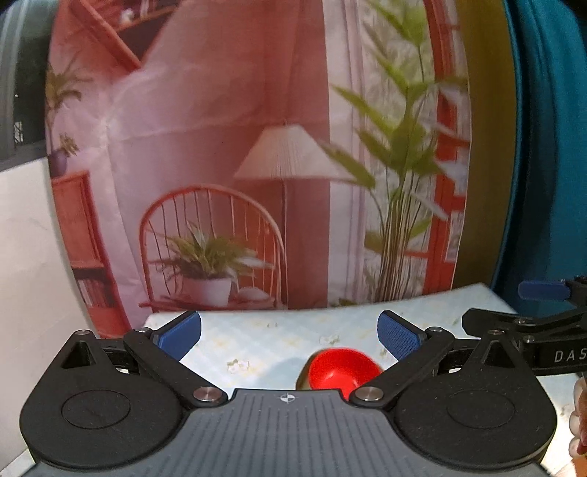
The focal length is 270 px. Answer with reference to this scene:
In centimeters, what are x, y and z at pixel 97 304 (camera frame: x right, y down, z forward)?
(-65.8, 19.5, 76.5)

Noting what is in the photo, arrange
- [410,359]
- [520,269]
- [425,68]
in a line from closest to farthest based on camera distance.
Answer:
[410,359]
[425,68]
[520,269]

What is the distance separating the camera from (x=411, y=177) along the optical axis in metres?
0.614

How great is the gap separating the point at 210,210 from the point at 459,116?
687 mm

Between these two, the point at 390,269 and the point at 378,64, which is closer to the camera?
the point at 378,64

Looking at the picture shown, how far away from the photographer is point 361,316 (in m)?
0.637

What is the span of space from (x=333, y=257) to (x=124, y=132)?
64.2cm

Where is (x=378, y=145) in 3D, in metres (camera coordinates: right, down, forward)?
(0.212, -0.240, 0.590)

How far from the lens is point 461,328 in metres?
0.537

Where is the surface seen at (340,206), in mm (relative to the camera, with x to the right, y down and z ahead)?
(126, -100, 648)

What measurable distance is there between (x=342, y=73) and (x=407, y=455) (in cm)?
66.2

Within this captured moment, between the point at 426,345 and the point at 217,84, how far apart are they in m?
0.648

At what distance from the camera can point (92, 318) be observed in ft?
2.610

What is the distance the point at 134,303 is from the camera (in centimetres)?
76.4

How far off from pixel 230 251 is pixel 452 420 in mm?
676

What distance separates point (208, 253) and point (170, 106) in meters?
0.389

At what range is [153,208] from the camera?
0.650 metres

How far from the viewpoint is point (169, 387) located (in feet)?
0.207

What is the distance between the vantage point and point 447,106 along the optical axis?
1.762 ft

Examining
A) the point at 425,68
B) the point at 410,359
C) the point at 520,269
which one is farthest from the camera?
the point at 520,269

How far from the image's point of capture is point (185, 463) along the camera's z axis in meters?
0.037

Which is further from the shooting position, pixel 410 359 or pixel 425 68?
pixel 425 68

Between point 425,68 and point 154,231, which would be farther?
point 154,231
